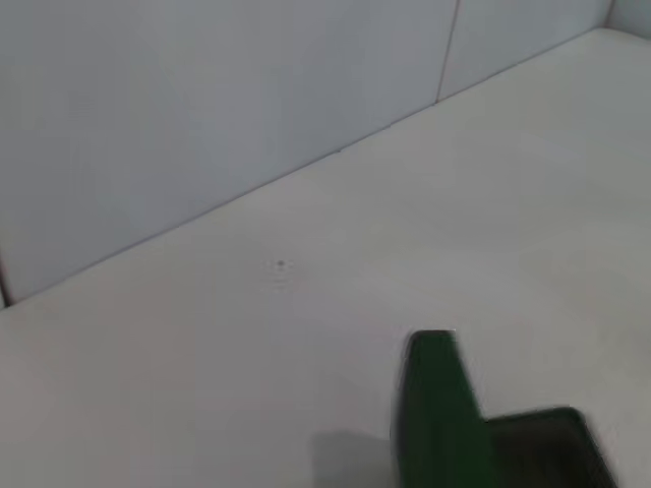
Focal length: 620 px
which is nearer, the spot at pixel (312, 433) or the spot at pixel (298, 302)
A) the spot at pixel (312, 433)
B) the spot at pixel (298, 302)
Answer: A
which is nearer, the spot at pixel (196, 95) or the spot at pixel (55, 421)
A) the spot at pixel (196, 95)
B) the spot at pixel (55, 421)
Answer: B
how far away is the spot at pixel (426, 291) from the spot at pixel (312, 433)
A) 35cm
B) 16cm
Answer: B
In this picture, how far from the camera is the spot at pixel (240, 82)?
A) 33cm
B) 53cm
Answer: B
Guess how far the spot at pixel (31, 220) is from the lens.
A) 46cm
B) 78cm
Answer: A
